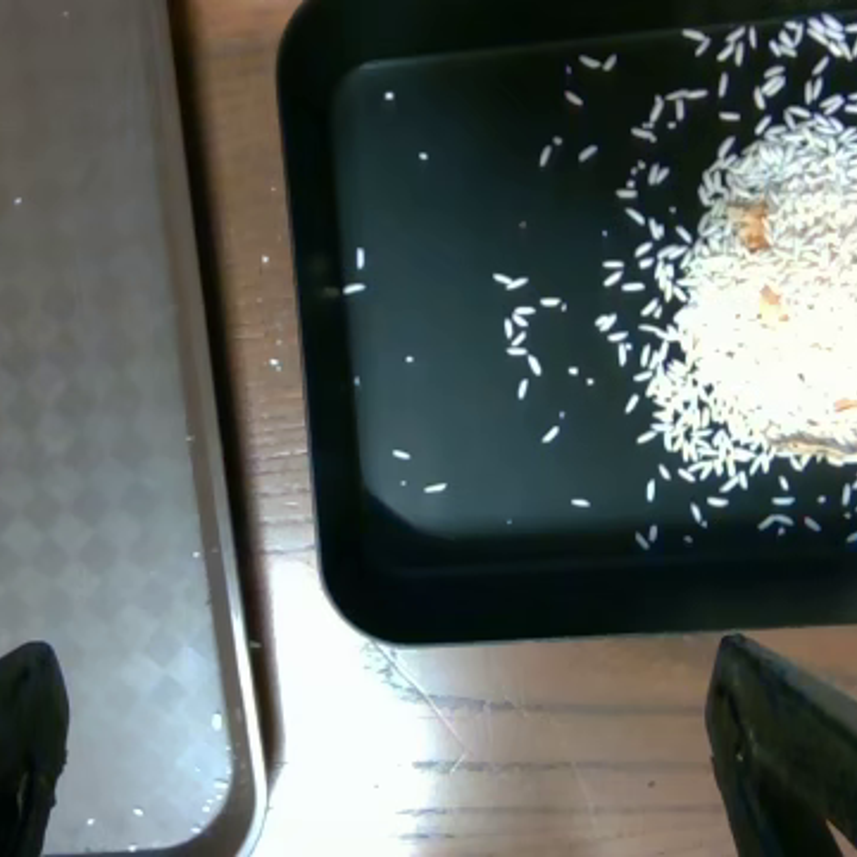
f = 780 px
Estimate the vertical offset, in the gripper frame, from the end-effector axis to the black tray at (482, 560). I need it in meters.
down by 0.079
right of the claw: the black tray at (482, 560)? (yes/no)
Yes.
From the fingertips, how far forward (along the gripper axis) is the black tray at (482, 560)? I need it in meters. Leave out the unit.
0.147
